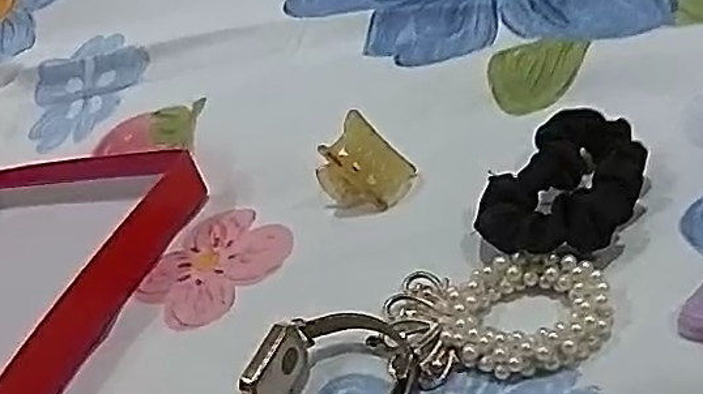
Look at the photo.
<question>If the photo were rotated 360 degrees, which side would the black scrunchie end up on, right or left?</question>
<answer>right</answer>
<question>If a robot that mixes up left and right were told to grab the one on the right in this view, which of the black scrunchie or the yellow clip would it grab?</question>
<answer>the yellow clip</answer>
